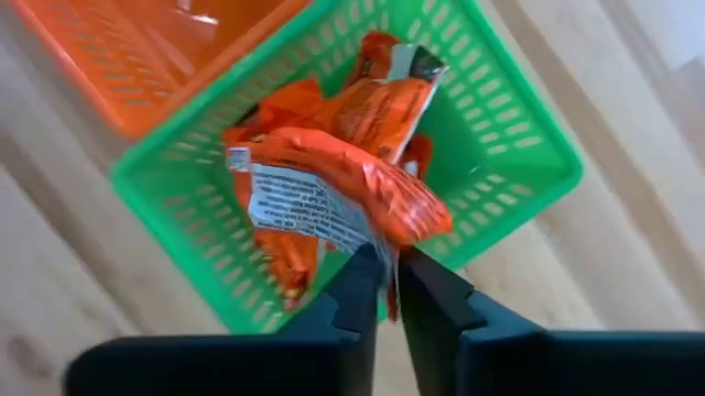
Query: How much do I need to move up or down, in my own frame, to center the gripper on the green bucket @ (505, 166)? (in m) Round it.
Result: up 0.01
Query: The green bucket @ (505, 166): left or right of the hand?
Result: right
Query: how far forward must the claw go to be level with the green bucket @ (505, 166)
(in m) Round it.
Result: 0.07
Query: Find the gripper displacement, left-right and up-down in the camera view, that aligns it with the orange bucket @ (143, 50). (in m) Round it.
Result: left 0.12; up 0.06
